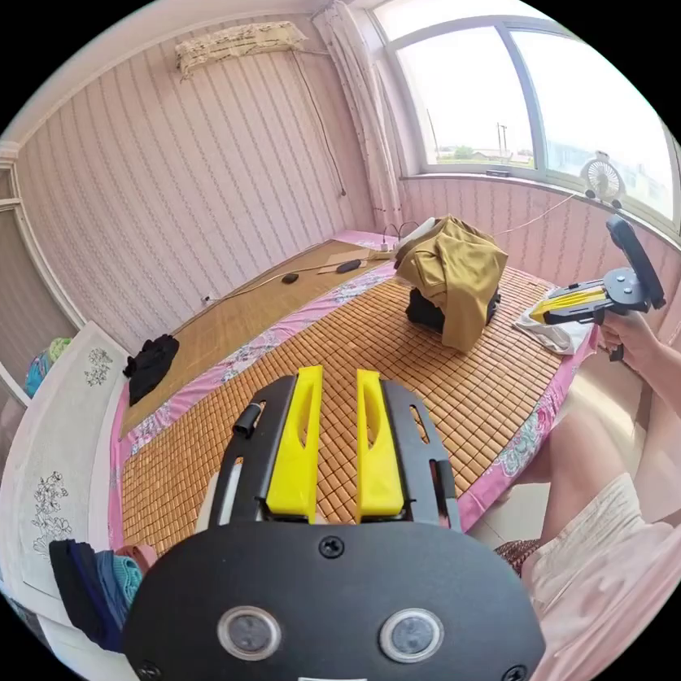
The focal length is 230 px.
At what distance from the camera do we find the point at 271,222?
1897mm

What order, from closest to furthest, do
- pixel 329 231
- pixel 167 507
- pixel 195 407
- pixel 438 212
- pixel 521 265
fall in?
1. pixel 167 507
2. pixel 195 407
3. pixel 521 265
4. pixel 438 212
5. pixel 329 231

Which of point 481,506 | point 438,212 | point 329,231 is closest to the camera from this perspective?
point 481,506

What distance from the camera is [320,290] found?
54.05 inches

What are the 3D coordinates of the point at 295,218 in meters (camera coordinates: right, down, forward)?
(-0.414, -1.150, 1.990)

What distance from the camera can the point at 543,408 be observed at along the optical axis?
1.632 ft

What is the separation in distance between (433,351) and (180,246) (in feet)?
6.623

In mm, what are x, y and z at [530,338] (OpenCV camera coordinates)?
(704, -30, 685)

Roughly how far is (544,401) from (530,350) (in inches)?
8.29

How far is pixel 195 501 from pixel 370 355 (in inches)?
32.32

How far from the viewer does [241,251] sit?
1.872 m

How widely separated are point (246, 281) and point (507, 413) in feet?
7.016

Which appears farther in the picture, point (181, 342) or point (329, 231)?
point (329, 231)

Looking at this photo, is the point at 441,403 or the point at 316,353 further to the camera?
the point at 316,353

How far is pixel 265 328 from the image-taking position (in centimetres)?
122.4

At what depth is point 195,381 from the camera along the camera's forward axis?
1069 millimetres

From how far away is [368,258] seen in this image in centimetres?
152.5

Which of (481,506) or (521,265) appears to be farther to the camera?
(521,265)

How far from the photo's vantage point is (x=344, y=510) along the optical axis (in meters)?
0.464

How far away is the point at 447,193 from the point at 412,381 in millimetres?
1813

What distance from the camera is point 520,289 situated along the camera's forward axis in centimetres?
89.8

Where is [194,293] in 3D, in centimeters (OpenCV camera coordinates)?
(-129.2, -44.8, 179.1)

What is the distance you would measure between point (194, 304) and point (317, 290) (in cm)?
126.7
